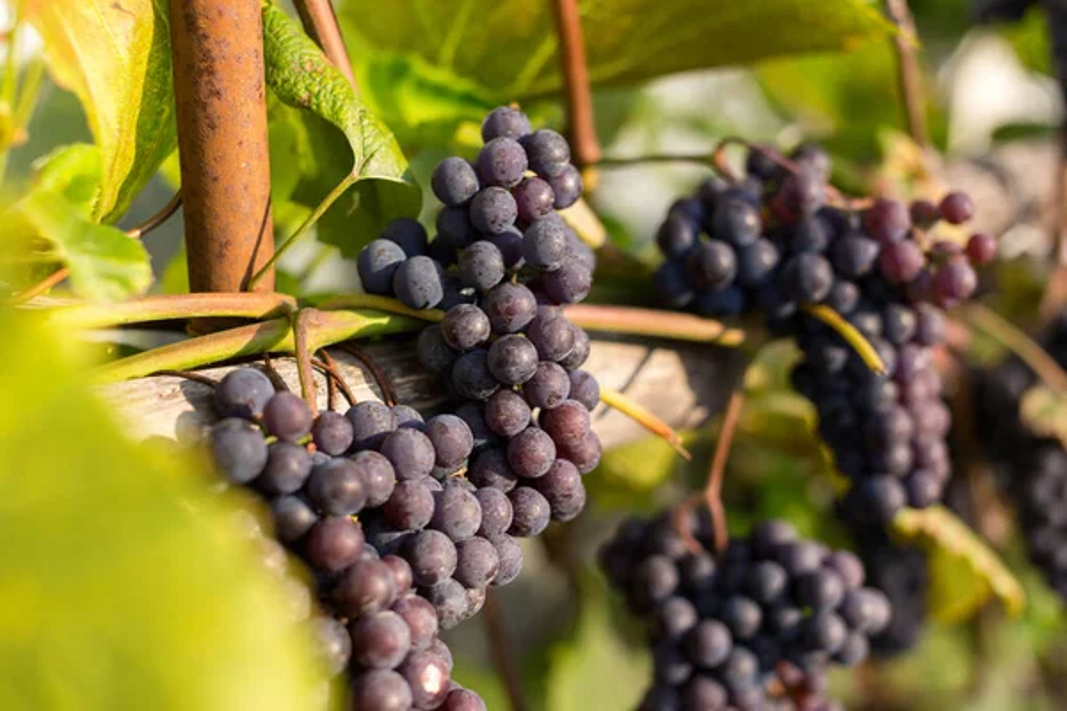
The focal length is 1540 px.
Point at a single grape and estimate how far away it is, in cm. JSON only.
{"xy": [239, 450], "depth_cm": 37.8}
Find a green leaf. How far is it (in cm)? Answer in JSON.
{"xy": [88, 247], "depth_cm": 39.1}
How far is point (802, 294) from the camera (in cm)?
55.8
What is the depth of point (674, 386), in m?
0.578
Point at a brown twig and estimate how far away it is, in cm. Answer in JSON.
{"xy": [128, 231], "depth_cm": 44.9}
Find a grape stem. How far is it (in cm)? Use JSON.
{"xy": [256, 343], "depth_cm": 43.5}
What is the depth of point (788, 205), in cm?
56.3
